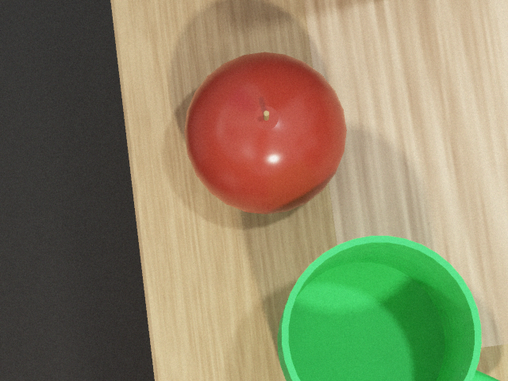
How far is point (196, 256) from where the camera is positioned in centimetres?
68.1

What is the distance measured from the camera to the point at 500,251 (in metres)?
0.681

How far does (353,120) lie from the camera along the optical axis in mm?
691

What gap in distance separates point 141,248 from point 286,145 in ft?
0.363

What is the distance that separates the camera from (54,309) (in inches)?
53.36

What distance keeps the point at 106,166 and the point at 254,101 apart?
775 mm

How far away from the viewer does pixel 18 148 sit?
138.0 centimetres

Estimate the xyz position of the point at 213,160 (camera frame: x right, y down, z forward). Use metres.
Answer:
(-0.019, -0.014, 0.625)

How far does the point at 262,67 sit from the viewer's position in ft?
2.058

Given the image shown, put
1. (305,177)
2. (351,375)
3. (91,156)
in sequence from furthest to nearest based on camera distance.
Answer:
(91,156) > (351,375) > (305,177)

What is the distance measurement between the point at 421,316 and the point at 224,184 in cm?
12.7

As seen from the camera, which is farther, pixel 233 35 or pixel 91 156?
pixel 91 156

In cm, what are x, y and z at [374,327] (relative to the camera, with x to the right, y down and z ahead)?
(6.1, 7.0, 67.1)

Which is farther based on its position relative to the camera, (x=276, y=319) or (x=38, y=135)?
(x=38, y=135)

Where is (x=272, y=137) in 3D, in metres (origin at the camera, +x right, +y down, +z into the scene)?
(0.009, -0.025, 0.616)

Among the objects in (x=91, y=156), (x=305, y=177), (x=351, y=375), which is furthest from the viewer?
(x=91, y=156)

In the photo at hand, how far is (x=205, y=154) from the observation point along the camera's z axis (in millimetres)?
628

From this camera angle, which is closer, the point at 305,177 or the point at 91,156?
the point at 305,177

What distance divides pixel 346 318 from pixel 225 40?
160 mm

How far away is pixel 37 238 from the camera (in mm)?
1366

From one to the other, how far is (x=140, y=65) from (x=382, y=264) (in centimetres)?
16.5

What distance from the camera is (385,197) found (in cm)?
68.5

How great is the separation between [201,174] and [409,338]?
0.451 feet
